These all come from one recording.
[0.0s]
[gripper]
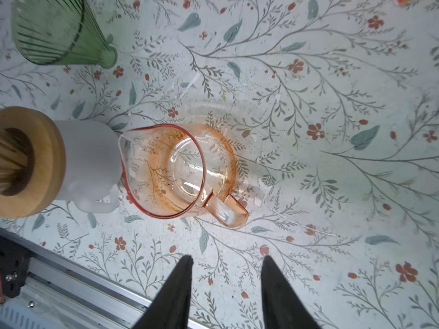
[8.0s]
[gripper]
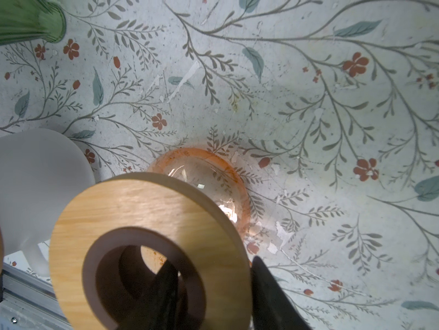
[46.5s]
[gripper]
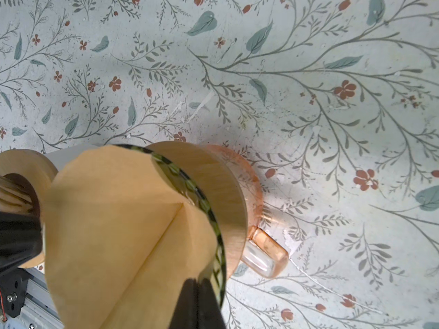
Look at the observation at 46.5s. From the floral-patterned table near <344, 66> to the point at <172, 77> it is 166 millimeters.
